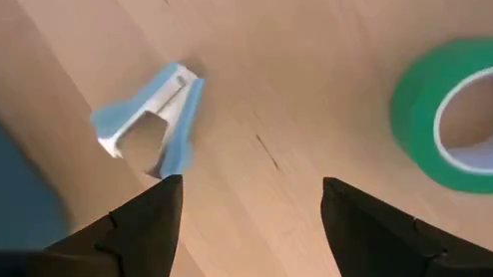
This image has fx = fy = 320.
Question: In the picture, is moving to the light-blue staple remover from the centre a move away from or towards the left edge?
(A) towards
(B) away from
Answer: (A) towards

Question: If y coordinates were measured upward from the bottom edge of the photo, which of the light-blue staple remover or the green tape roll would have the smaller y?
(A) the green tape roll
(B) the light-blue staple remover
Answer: (A) the green tape roll

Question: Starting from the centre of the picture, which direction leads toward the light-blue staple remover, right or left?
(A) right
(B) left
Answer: (B) left

